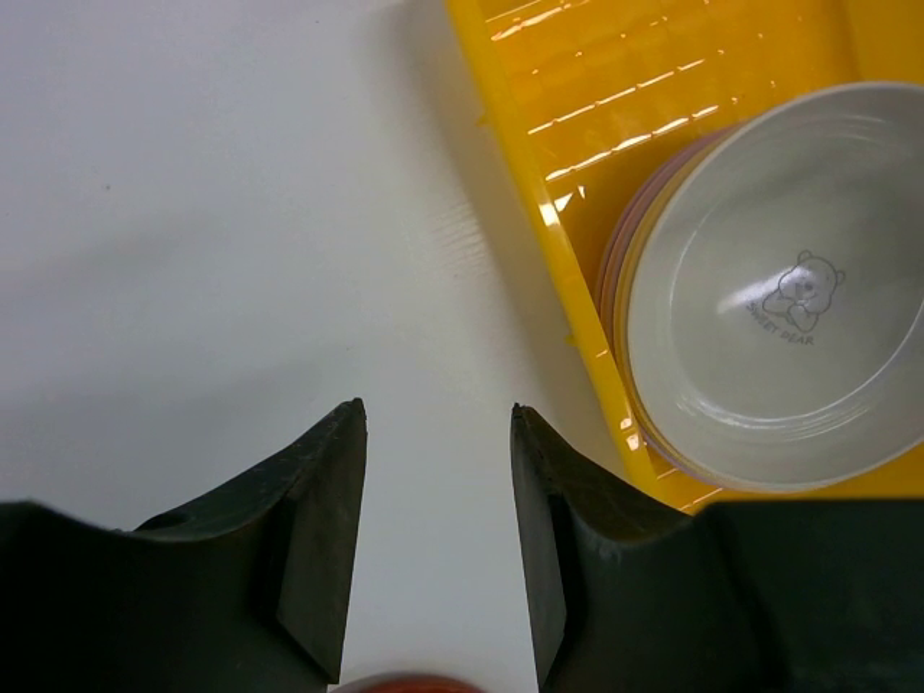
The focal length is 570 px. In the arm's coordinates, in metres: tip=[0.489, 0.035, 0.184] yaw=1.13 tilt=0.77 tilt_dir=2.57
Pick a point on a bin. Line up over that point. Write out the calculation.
Bin: at (534, 202)
Where the gripper would land: (416, 347)
Offset right in the image: about 0.052 m
Offset up in the image: about 0.071 m
Image right, in the arm's axes = (cos(yaw), sin(yaw)) = (cos(1.13), sin(1.13)) = (0.427, 0.904)
Image up, in the arm's axes = (-sin(yaw), cos(yaw)) = (-0.904, 0.427)
Move = offset right * image right + offset up * image up = 0.052 * (0.427, 0.904) + 0.071 * (-0.904, 0.427) = (-0.042, 0.077) m
New position = tip + move = (0.489, 0.035) + (-0.042, 0.077) = (0.447, 0.112) m
Distance to move = sqrt((-0.042)^2 + 0.077^2) = 0.088 m
Lined up before the move (within 0.02 m)? 0.088 >= 0.02, so no
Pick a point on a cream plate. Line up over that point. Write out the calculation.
Cream plate: at (780, 348)
Where the gripper would land: (416, 347)
Offset right in the image: about 0.184 m
Offset up in the image: about 0.001 m
Image right, in the arm's axes = (cos(yaw), sin(yaw)) = (cos(1.13), sin(1.13)) = (0.427, 0.904)
Image up, in the arm's axes = (-sin(yaw), cos(yaw)) = (-0.904, 0.427)
Move = offset right * image right + offset up * image up = 0.184 * (0.427, 0.904) + 0.001 * (-0.904, 0.427) = (0.078, 0.167) m
New position = tip + move = (0.489, 0.035) + (0.078, 0.167) = (0.567, 0.202) m
Distance to move = sqrt(0.078^2 + 0.167^2) = 0.184 m
Lined up before the move (within 0.02 m)? 0.184 >= 0.02, so no
